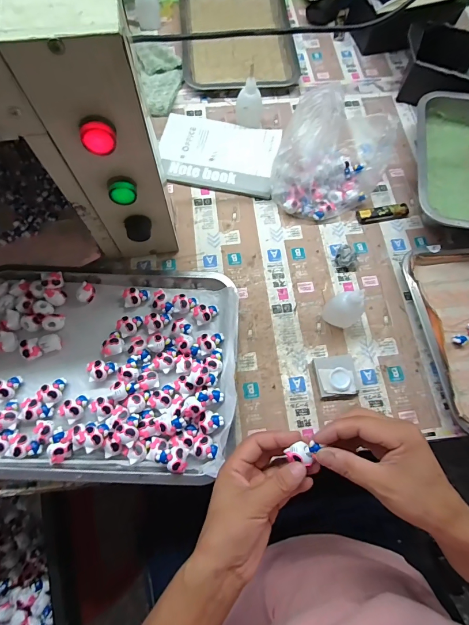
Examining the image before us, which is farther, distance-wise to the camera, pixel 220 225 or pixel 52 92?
pixel 220 225

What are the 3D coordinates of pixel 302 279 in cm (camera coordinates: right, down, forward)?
(9.9, -4.8, 46.7)

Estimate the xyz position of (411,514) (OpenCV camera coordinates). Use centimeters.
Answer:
(14.3, 16.3, 26.1)

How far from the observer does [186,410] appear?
361 mm

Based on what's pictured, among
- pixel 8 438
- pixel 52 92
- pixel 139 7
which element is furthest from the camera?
pixel 139 7

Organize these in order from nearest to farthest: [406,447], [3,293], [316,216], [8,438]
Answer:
[406,447], [8,438], [3,293], [316,216]

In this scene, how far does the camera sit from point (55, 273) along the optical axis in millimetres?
424

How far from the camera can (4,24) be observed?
0.211 metres

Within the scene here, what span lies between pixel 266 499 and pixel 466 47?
72.7 centimetres

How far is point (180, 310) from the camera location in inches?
16.73

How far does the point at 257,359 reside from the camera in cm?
42.3

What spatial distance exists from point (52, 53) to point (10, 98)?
0.053 meters

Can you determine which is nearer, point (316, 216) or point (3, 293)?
point (3, 293)

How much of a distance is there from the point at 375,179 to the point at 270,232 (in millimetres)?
182

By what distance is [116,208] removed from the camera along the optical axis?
1.234ft

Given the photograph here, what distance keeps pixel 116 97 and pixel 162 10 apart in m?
0.585

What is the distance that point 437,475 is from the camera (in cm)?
26.4

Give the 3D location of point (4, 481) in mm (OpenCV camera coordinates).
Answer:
(-260, 192, 366)

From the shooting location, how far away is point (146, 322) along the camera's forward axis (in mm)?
415

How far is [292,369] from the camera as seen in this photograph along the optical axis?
0.418 m

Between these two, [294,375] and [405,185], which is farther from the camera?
[405,185]

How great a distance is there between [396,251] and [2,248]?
1.858 ft

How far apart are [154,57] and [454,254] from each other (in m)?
0.605
